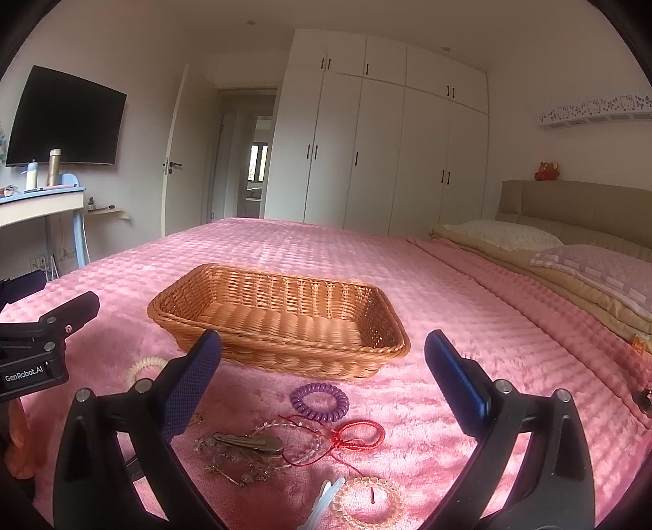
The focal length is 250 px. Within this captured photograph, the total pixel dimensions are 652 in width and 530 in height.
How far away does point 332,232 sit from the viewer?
1314 millimetres

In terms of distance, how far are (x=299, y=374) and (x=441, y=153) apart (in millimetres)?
2394

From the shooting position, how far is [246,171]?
4021 millimetres

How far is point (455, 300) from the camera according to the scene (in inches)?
22.17

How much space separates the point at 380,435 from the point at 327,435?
47 millimetres

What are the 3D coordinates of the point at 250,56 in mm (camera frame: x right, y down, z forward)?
(-887, -2464, 2102)

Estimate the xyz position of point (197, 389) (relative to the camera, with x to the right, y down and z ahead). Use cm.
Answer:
(-5.0, 4.9, 8.0)

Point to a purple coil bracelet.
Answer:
[320, 401]

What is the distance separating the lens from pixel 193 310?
31.4cm

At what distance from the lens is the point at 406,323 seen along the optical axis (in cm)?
41.7

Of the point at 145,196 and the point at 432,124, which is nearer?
the point at 145,196

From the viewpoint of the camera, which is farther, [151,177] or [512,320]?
[151,177]

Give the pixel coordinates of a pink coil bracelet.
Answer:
[368, 501]

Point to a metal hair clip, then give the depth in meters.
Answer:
(248, 442), 0.156 meters

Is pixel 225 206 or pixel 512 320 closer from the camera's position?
pixel 512 320

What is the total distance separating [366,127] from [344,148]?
11.32 inches

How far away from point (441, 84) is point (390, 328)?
2.640 m

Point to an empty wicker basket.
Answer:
(281, 318)

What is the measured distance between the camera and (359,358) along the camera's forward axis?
0.220 meters

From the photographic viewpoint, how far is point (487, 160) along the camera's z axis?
2.008 metres

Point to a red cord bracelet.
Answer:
[350,438]

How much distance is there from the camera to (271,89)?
236.6 cm
